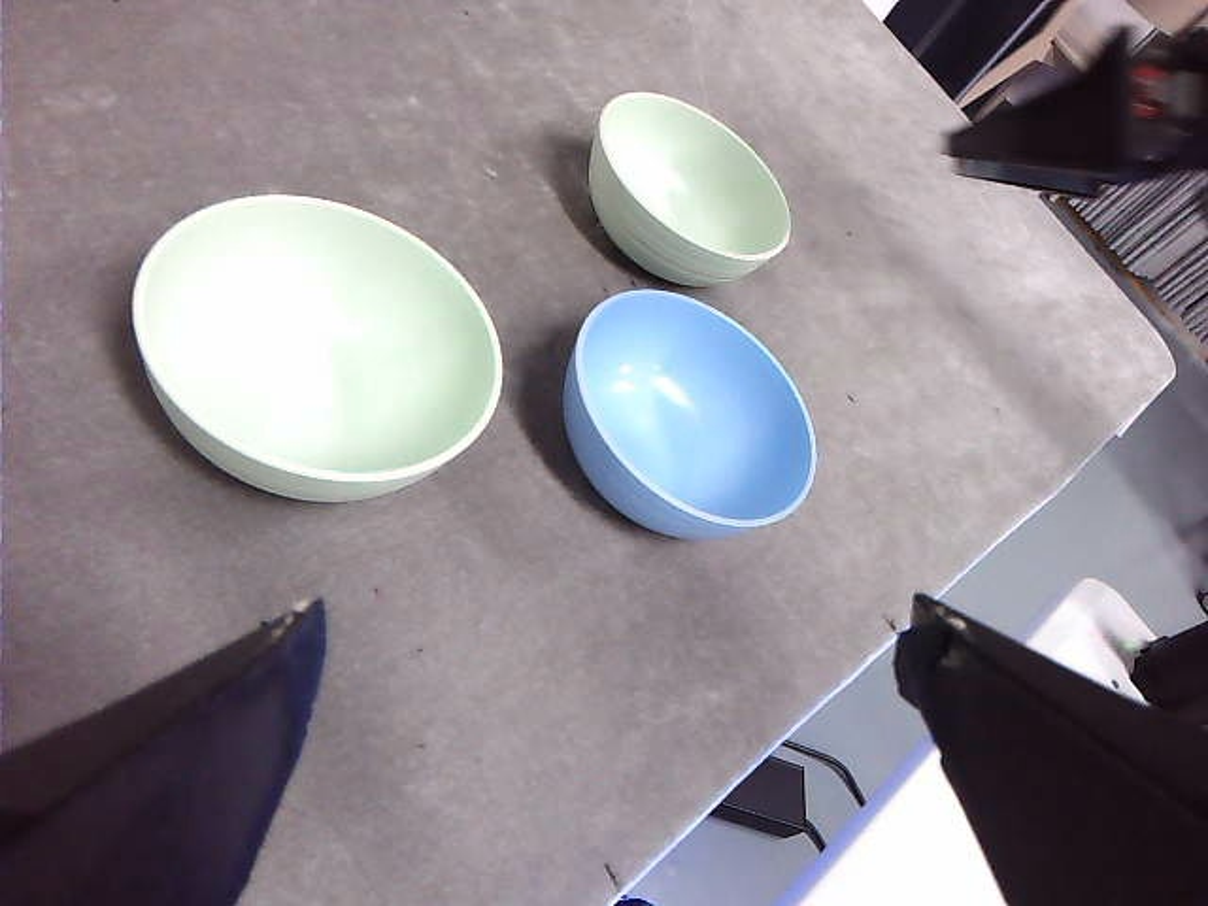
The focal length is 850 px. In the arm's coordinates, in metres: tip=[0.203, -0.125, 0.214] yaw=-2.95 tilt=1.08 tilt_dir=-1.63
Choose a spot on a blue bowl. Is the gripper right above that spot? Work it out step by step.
Blue bowl: at (691, 410)
Going straight down, the gripper lands at: (348, 897)
Offset right in the picture ≈ 0.136 m
Offset up in the picture ≈ 0.251 m
Picture right, in the arm's axes = (cos(yaw), sin(yaw)) = (cos(-2.95), sin(-2.95)) = (-0.982, -0.190)
Picture up, in the arm's axes = (-sin(yaw), cos(yaw)) = (0.190, -0.982)
Move = offset right × picture right + offset up × picture up = 0.136 × (-0.982, -0.190) + 0.251 × (0.190, -0.982) = (-0.086, -0.272) m
New position = tip + move = (0.203, -0.125) + (-0.086, -0.272) = (0.117, -0.397) m
Length of the move = √((-0.086)² + (-0.272)²) = 0.285 m
Lined up (within 0.02 m)? 0.285 ≥ 0.02, so no
